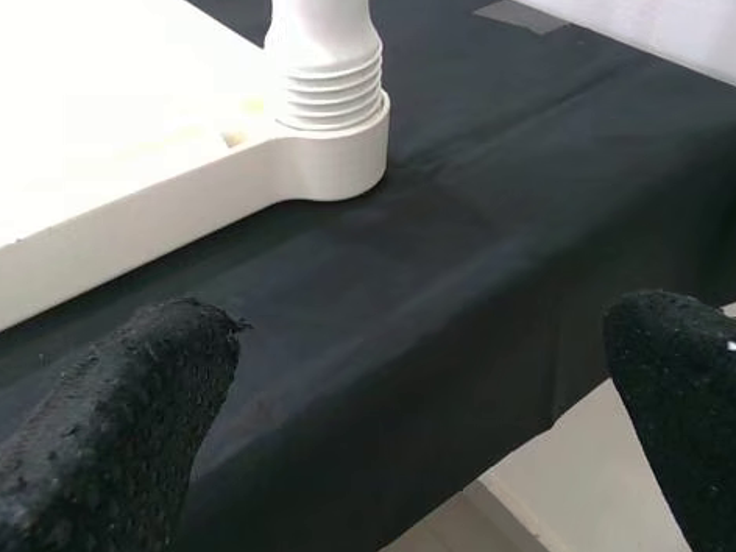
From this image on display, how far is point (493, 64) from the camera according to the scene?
40.9cm

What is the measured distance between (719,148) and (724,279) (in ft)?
0.33

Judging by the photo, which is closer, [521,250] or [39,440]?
[39,440]

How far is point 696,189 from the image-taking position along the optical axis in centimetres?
33.6

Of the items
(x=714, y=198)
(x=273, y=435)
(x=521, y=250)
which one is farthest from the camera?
(x=714, y=198)

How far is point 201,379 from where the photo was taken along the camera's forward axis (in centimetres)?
8.9

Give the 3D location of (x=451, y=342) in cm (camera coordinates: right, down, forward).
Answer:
(3.4, 2.7, 25.8)

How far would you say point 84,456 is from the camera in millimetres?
61

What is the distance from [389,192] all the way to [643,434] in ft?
0.76

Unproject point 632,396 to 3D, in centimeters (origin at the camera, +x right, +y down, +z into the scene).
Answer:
(3.9, 1.8, 9.3)

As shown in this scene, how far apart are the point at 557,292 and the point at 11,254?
0.23m

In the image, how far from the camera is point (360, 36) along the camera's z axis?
265 mm

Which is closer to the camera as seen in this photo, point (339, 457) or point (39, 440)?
point (39, 440)

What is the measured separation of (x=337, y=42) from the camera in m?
0.26

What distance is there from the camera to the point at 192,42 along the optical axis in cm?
34.3

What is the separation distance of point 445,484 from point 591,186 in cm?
16.3

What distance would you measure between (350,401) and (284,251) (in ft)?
0.26

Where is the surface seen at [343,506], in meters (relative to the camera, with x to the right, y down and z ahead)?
(-0.009, 0.090, 0.246)

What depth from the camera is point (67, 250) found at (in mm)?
242

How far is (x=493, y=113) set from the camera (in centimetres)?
36.6

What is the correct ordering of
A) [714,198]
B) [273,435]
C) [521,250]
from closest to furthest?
[273,435] < [521,250] < [714,198]

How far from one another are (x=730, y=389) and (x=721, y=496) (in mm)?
13

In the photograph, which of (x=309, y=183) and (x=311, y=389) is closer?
(x=311, y=389)
